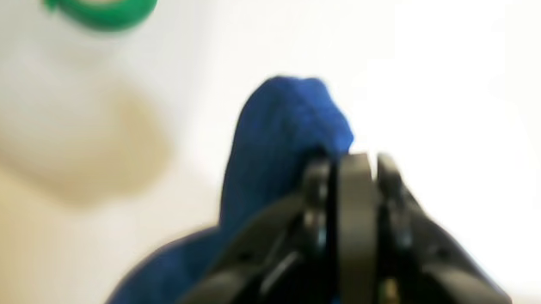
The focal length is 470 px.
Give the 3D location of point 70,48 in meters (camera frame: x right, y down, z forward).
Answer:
(-0.108, -0.056, 0.292)

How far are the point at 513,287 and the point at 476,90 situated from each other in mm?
115

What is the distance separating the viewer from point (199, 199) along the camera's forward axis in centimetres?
25.7

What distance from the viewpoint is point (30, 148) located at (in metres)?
0.275

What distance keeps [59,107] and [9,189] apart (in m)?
0.050

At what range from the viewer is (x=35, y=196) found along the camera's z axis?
26.7cm

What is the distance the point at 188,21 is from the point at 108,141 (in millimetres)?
83

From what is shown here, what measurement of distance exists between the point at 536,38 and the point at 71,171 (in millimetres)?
277

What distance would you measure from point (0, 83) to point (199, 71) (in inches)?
4.19

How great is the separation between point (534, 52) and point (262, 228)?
24.9cm

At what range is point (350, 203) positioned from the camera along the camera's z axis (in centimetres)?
9.9

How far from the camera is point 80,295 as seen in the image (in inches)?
9.74

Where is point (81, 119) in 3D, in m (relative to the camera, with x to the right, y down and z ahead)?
(-0.100, -0.016, 0.278)

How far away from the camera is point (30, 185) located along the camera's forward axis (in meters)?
0.269

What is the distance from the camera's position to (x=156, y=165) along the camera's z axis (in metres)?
0.266

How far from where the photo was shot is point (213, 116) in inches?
10.70

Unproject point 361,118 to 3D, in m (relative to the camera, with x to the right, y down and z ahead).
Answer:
(0.052, -0.019, 0.264)

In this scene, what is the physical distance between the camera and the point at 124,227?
0.257 meters
